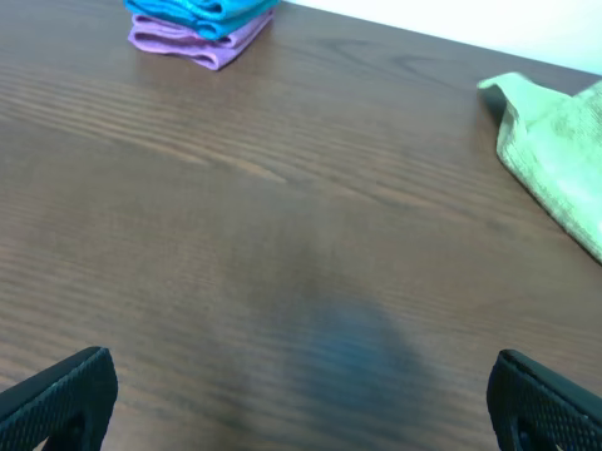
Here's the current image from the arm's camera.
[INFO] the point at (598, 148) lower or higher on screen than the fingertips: higher
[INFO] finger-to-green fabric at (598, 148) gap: 38.2 centimetres
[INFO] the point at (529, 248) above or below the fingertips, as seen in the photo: above
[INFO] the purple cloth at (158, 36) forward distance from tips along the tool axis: 37.8 centimetres
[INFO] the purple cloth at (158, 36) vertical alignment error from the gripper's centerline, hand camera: up by 6.4 centimetres
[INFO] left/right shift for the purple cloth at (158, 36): left by 14.2 centimetres
